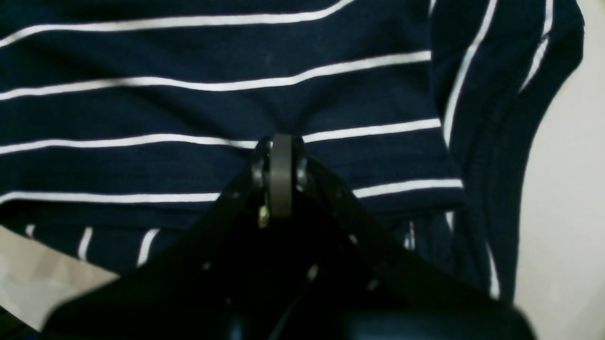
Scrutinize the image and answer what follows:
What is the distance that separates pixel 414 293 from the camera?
4.9 cm

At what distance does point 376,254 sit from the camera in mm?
60

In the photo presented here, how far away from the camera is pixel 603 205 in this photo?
114 millimetres

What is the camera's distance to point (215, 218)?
0.232 feet
